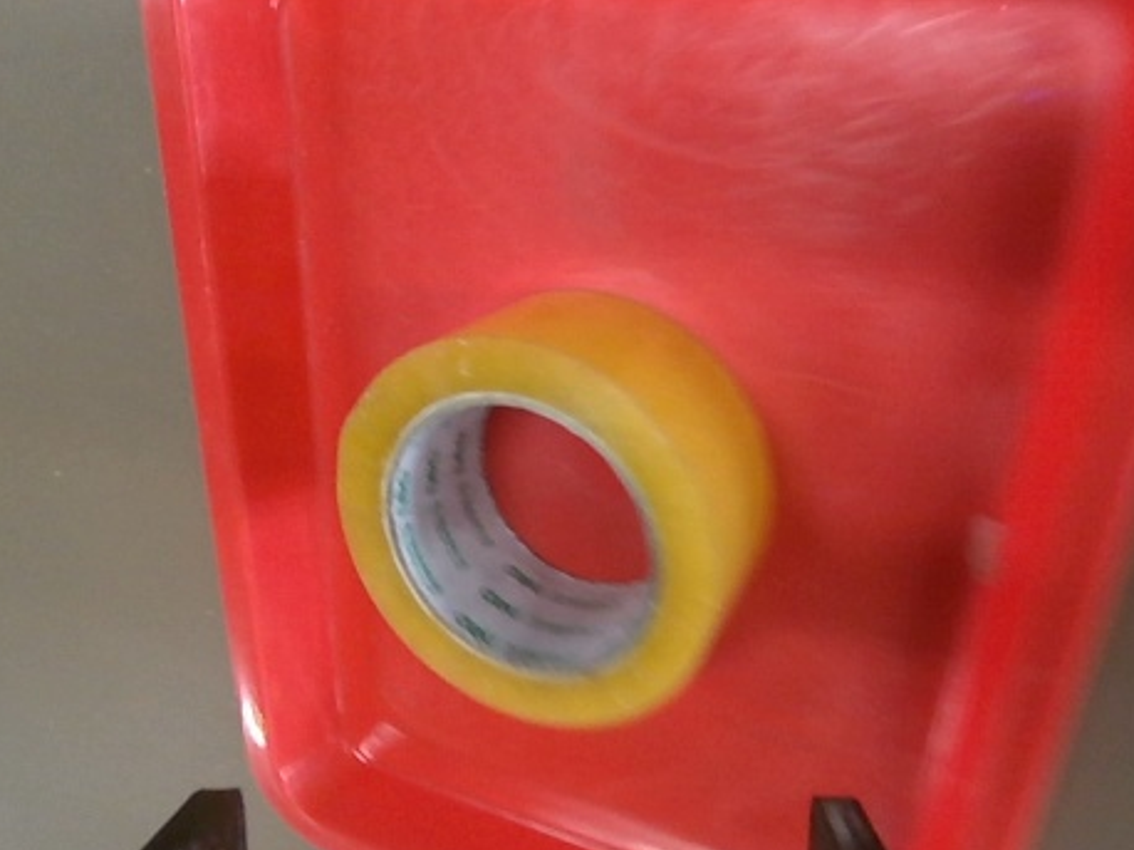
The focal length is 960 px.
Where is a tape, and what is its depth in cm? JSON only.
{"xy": [548, 645], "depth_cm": 27.6}
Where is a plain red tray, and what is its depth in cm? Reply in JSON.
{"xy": [909, 132], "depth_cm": 21.6}
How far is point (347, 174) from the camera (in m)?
0.283
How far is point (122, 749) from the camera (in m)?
0.461
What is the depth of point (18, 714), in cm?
49.0
